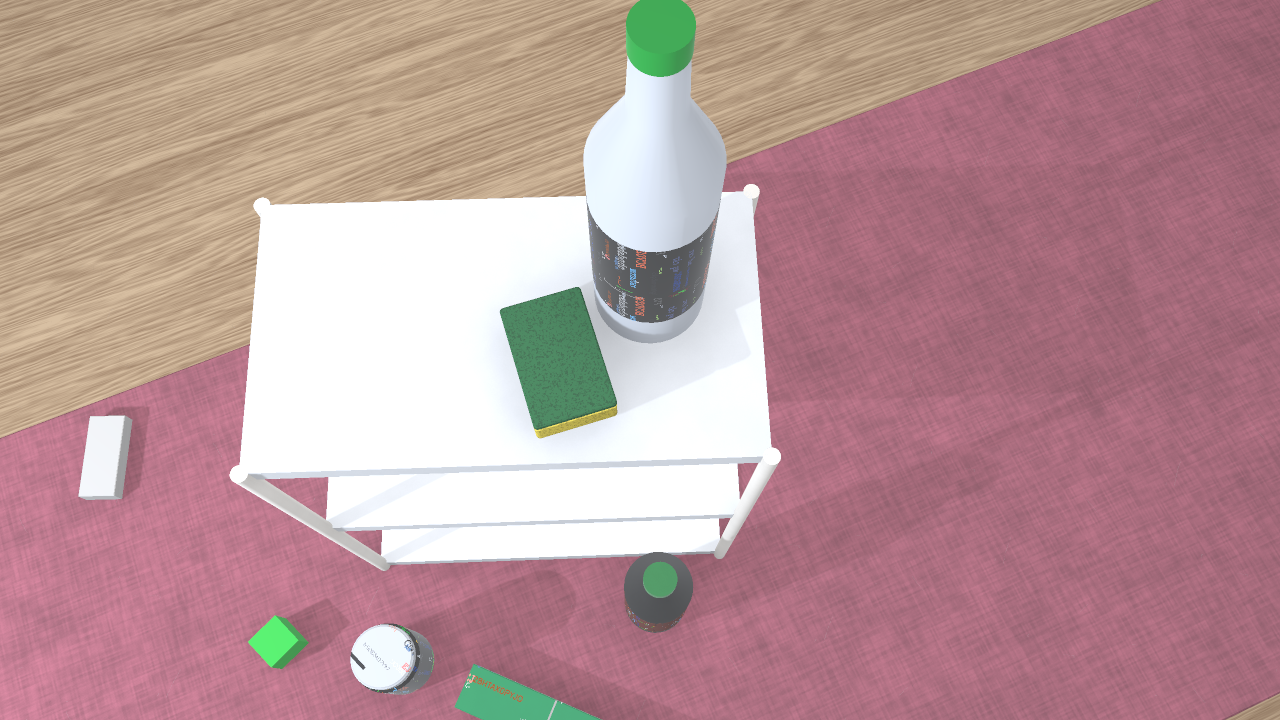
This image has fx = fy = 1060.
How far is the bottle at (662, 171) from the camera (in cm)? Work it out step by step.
True span: about 7.3 cm
Edge pixels: (584, 171), (725, 171)
Apparent span = 725 - 584 = 141 px
Depth = focal length * true span / apparent span = 1060 * 7.3 / 141 = 54.9 cm
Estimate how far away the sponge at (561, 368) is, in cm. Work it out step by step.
True span: about 9.0 cm
Edge pixels: (540, 297), (578, 426)
Apparent span = sqrt((578 - 540)^2 + (426 - 297)^2) = 134 px
Depth = focal length * true span / apparent span = 1060 * 9.0 / 134 = 71.2 cm
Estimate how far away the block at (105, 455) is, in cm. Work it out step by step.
True span: about 8.9 cm
Edge pixels: (99, 499), (111, 416)
Apparent span = sqrt((111 - 99)^2 + (499 - 416)^2) = 84 px
Depth = focal length * true span / apparent span = 1060 * 8.9 / 84 = 112.3 cm
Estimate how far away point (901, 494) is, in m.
1.138
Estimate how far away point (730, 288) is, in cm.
74.0
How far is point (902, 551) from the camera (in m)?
1.119
